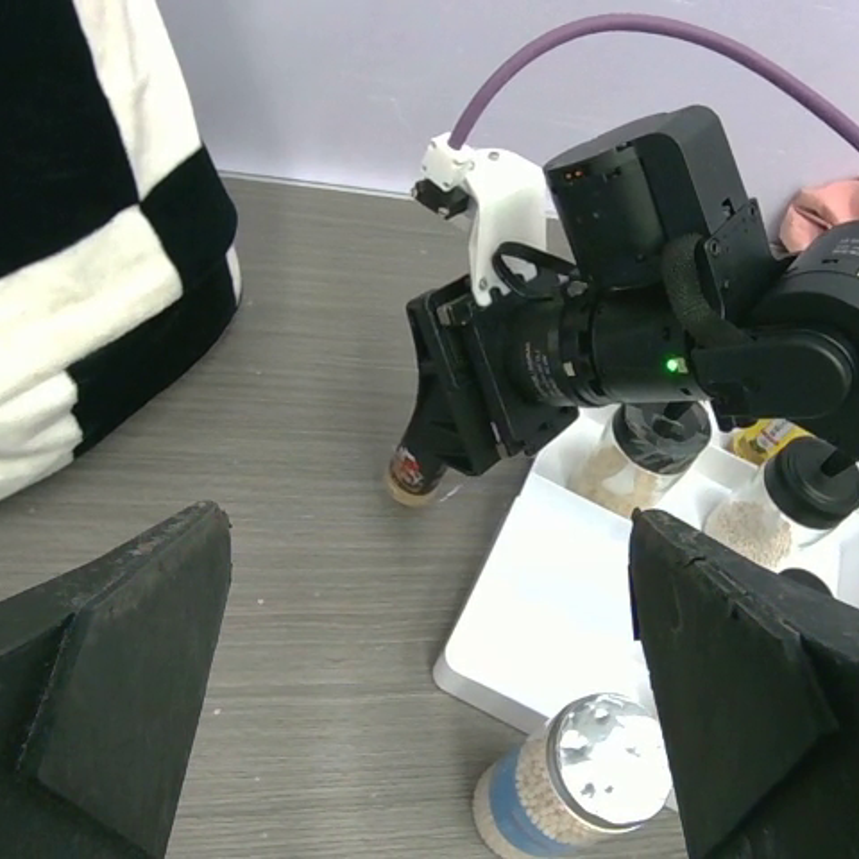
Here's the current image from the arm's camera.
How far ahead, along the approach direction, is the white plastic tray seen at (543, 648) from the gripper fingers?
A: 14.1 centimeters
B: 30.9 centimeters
A
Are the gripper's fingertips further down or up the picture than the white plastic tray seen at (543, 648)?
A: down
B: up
B
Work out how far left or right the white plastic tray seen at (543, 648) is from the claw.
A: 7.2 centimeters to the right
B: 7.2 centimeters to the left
A
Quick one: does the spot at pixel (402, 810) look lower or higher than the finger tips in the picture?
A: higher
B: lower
B
